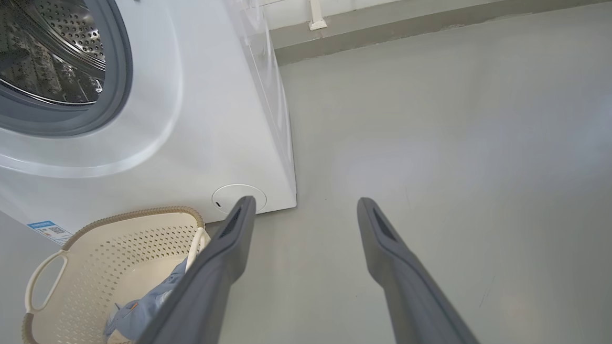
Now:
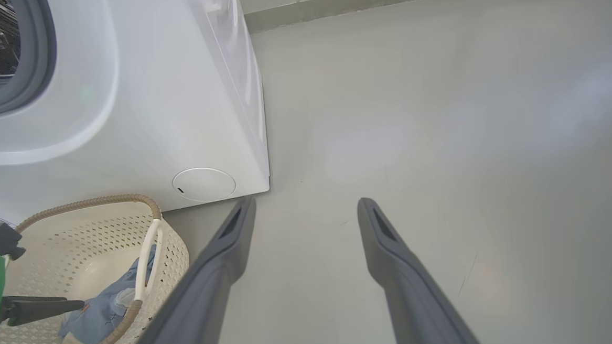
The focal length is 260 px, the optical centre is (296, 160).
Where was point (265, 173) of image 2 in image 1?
[293, 191]
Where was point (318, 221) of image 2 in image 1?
[342, 236]
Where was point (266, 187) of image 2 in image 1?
[293, 204]
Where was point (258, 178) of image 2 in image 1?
[287, 195]
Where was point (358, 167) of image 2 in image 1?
[379, 186]
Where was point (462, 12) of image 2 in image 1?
[477, 43]
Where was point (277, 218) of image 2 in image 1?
[303, 233]
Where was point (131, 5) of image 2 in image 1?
[199, 51]
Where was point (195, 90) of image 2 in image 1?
[240, 117]
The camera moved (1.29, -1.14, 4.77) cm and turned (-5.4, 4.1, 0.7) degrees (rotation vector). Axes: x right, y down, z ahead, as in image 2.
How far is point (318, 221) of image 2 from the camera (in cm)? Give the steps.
Same point in image 1: (342, 236)
Lens distortion: small
With the camera's turn undone = (342, 236) rotated by (5.4, -4.1, -0.7) degrees = (323, 209)
Disparity in y = 209 - 221 = -12 px
Pixels from centre = 209 - 160 = 49 px
Depth = (focal length * move down - pixels from centre * move ahead) / disparity = (260 * (-1.14) - 49 * 4.77) / (-12) = (-296.4 - 233.73) / (-12) = -530.13 / (-12) = 44.2 cm
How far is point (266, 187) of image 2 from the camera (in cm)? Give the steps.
Same point in image 1: (293, 204)
Lens distortion: small
With the camera's turn undone = (293, 204) rotated by (5.4, -4.1, -0.7) degrees = (275, 179)
Disparity in x = 275 - 266 = 9 px, too small to triangulate
Depth ~ 47.4 cm
